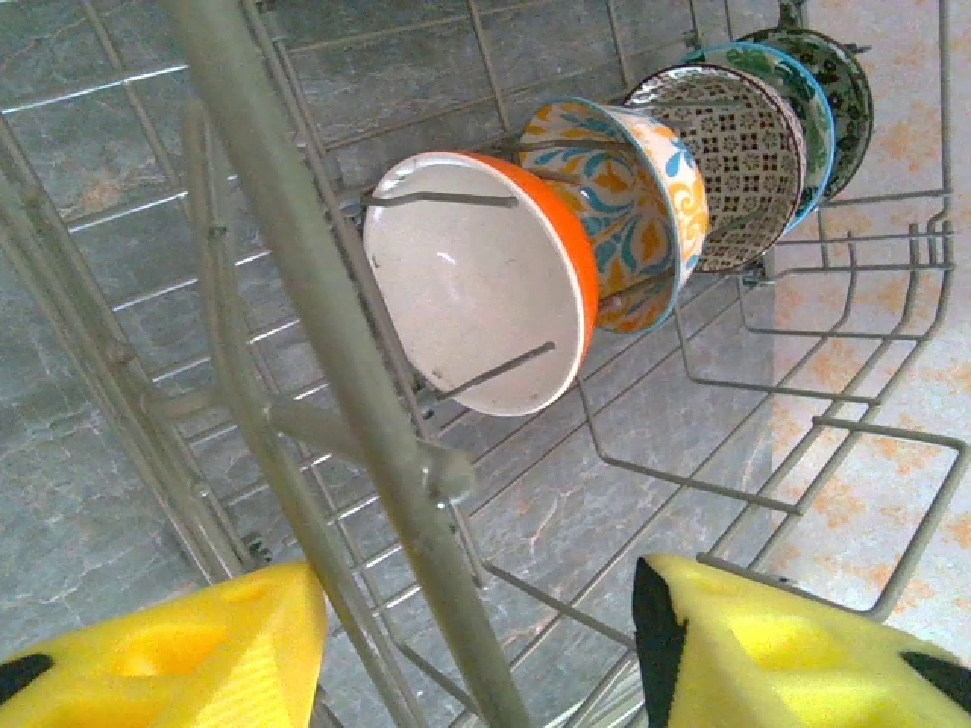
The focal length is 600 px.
**Question:** Is the gripper located right or left of the leaf-print bowl at 634,188 in the camera view?
**Answer:** left

**Question:** Is the tool center point of the end effector to the left of the dish rack at 554,660? (yes/no)
**Answer:** yes

**Question:** Would the patterned bowl at 739,128 come within reach after the fingertips travel 730 mm straight toward it? (yes/no)
**Answer:** yes

**Question:** is the dish rack at 554,660 down or up from the leaf-print bowl at 634,188 in the photo? one word answer
**Answer:** down

